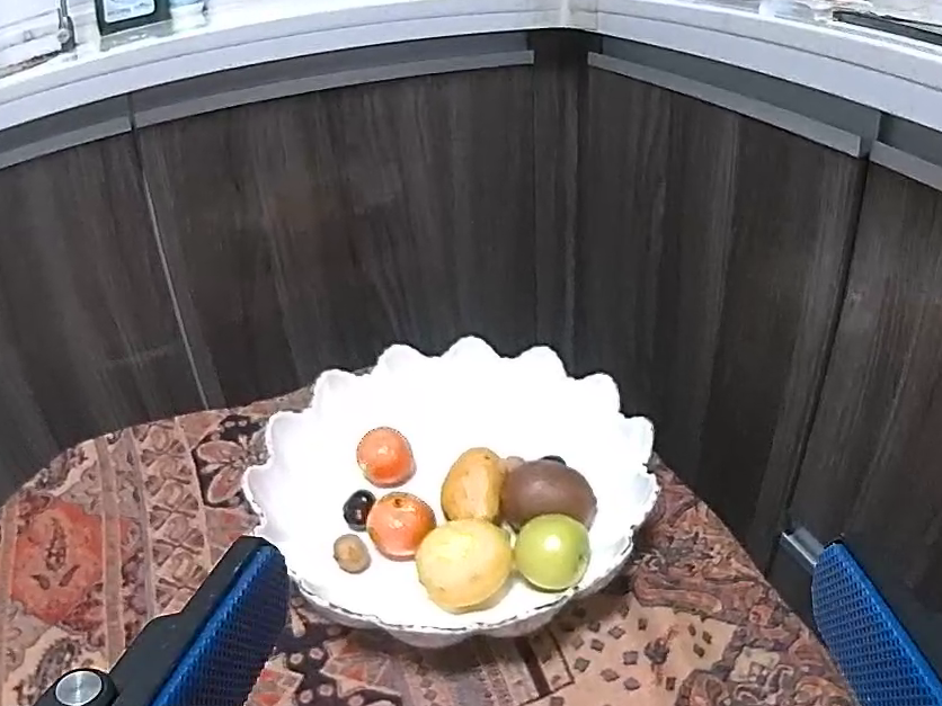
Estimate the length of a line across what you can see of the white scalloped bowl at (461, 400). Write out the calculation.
Physical size ≈ 27.1 cm
Edges: (257, 514), (649, 469)
Size in the image = √((649 - 257)² + (514 - 469)²) = 395 px
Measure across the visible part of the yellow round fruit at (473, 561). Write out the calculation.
Physical size ≈ 6.0 cm
Edges: (420, 580), (512, 549)
Size in the image = √((512 - 420)² + (580 - 549)²) = 97 px
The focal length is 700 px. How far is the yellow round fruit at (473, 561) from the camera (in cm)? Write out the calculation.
Depth = focal length · physical size / size in the image = 700 · 6.0 / 97 = 43.3 cm
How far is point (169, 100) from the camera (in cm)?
52.9
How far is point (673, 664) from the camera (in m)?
0.378
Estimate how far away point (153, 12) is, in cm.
82.4
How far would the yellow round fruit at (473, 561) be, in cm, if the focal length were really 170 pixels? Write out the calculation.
Depth = focal length · physical size / size in the image = 170 · 6.0 / 97 = 10.5 cm
